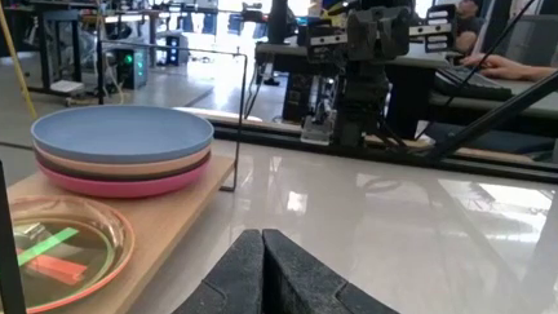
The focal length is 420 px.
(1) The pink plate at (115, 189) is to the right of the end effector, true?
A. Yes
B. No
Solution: B
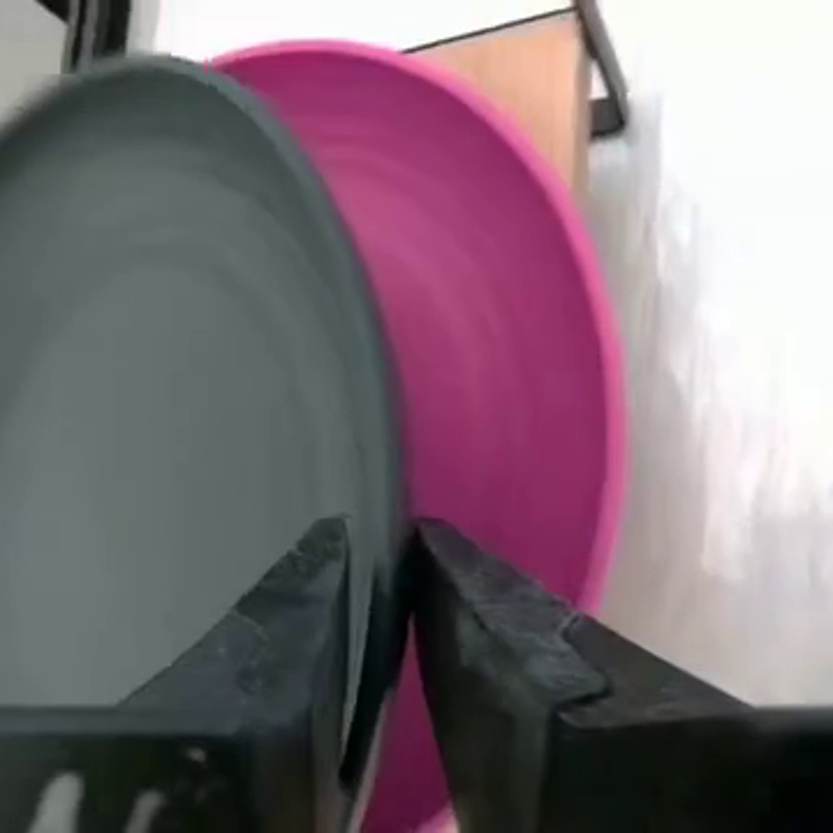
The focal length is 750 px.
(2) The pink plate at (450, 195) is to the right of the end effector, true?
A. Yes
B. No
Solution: A
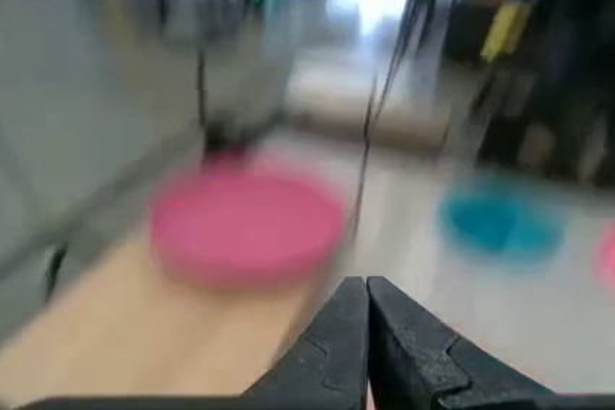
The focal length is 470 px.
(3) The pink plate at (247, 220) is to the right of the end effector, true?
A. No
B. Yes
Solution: A
